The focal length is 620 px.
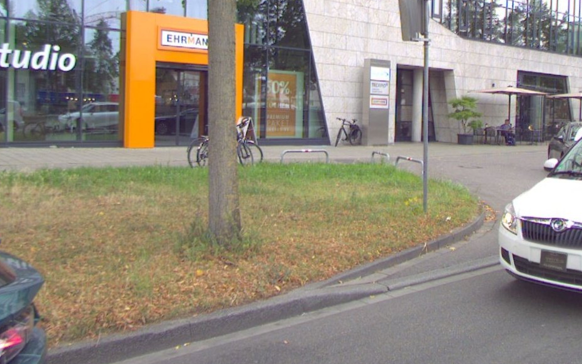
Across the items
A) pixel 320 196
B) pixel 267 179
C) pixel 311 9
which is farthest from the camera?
pixel 311 9

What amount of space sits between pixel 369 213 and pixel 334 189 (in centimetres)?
267

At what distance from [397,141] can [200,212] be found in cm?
2143

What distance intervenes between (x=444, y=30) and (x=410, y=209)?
837 inches

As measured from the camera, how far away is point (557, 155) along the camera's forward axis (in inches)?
250

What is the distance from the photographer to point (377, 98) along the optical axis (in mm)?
24656

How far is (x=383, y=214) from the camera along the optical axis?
8.36m

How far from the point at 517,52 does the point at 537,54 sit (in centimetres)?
200

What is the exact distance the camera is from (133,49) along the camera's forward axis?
18636mm

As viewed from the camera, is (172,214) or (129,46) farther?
(129,46)

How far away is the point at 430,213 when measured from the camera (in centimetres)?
839

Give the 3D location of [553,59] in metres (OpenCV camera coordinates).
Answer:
(14.81, -6.62, 33.83)

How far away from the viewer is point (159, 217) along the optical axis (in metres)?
7.70

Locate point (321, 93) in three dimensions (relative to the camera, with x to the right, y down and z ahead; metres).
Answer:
(1.19, -3.28, 23.72)

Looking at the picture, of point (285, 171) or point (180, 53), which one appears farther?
point (180, 53)

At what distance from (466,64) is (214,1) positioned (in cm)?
2514

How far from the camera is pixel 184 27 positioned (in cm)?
1955

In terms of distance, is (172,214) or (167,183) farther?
(167,183)

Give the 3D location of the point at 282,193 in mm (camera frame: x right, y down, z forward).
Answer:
(-125, 171, 10040)

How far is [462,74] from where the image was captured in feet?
95.1

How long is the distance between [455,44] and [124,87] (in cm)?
1631

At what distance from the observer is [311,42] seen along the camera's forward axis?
23232mm

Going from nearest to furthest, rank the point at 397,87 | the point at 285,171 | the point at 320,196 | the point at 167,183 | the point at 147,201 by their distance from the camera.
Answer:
the point at 147,201 → the point at 320,196 → the point at 167,183 → the point at 285,171 → the point at 397,87
